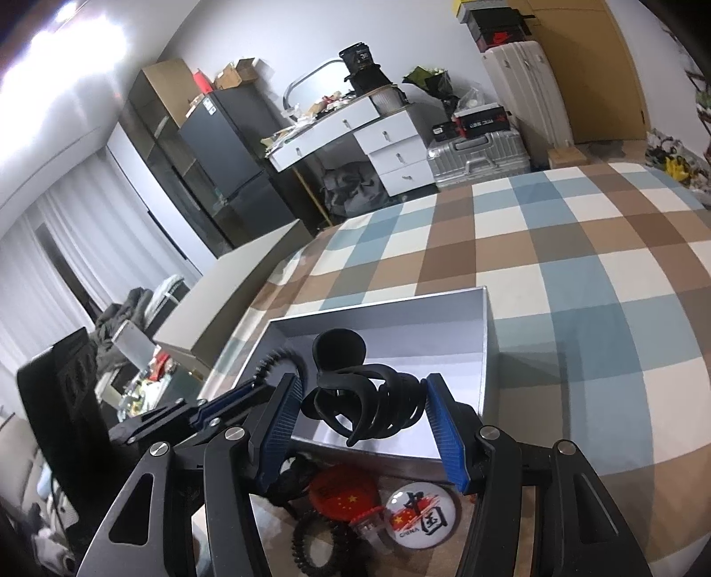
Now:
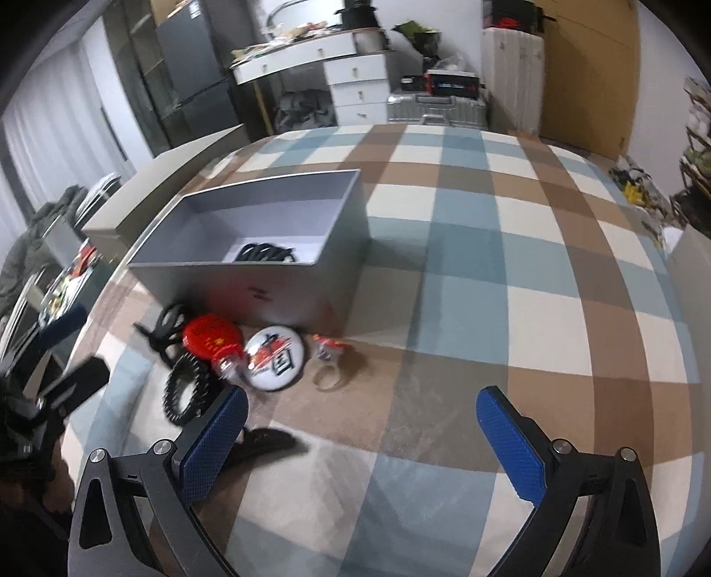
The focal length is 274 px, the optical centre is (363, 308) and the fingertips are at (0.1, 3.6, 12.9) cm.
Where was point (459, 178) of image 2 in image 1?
[554, 242]
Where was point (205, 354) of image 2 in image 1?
[340, 516]
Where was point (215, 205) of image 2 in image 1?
[311, 329]
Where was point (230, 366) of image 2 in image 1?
[372, 530]
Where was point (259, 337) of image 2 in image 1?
[400, 496]
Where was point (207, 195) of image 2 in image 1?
[301, 321]
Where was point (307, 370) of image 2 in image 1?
[459, 523]
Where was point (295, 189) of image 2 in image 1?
[413, 313]
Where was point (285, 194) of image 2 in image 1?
[400, 318]
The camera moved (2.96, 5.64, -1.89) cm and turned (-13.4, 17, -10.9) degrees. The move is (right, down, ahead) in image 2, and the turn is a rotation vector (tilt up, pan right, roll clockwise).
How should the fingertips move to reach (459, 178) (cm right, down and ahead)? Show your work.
Match in image 1: (554, 242)
Lens distortion: too large to triangulate
Estimated depth ≈ 27.1 cm
Right of the camera ≈ 10.8 cm
Down from the camera ≈ -14.7 cm
From the fingertips = (right, down, depth) - fingertips = (10.8, -14.7, 27.1) - (0.1, 3.6, 12.9) = (10.7, -18.3, 14.2) cm
Between the fingers? no
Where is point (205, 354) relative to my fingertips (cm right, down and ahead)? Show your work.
Match in image 1: (340, 516)
Lens distortion: too large to triangulate
Estimated depth ≈ 15.4 cm
Right of the camera ≈ -10.2 cm
Down from the camera ≈ 3.0 cm
From the fingertips = (right, down, depth) - fingertips = (-10.2, 3.0, 15.4) - (0.1, 3.6, 12.9) = (-10.3, -0.6, 2.5) cm
Between the fingers? no
